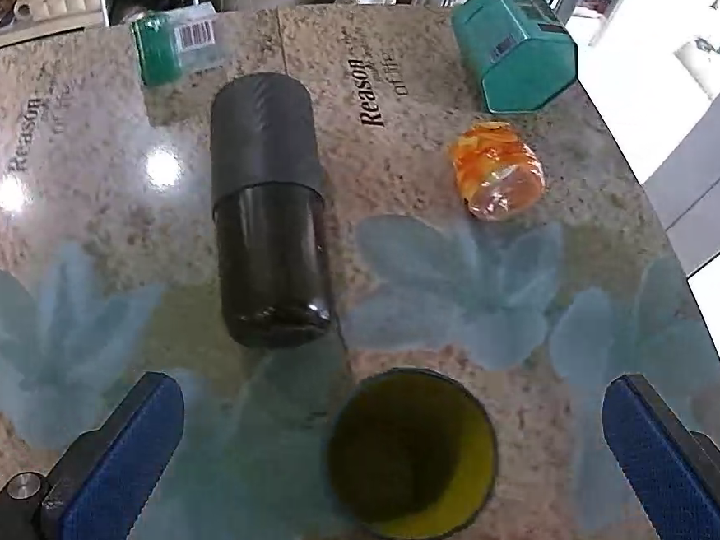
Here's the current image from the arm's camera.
### Working left-to-right across the frame, which of the orange jar @ (496, 169) and the green pack @ (178, 49) gets handled last, the orange jar @ (496, 169) or the green pack @ (178, 49)?
[a] the orange jar
[b] the green pack
a

### Suppose the black flask @ (268, 214) and the cup @ (414, 458) swapped spots. In the image, which side of the cup @ (414, 458) would the black flask @ (268, 214) then be on: left or right?
[a] left
[b] right
b

### If I crop a thin strip at a time from the right side, which of the black flask @ (268, 214) or the cup @ (414, 458) stays in the picture longer?
[a] the black flask
[b] the cup
a

### Were the photo printed and hung upside down on a wall, which of the black flask @ (268, 214) or the cup @ (414, 458) would be seen nearer the ceiling?
[a] the black flask
[b] the cup
b

### I want a half-size crop that excludes the teal box @ (515, 49). Which half do I discard, left or right?
[a] right
[b] left
a

### With 12 o'clock as straight ahead, which is closer to the direction of the green pack @ (178, 49) for a viewer in front of the camera looking back at it: 3 o'clock or 9 o'clock?
[a] 9 o'clock
[b] 3 o'clock
b

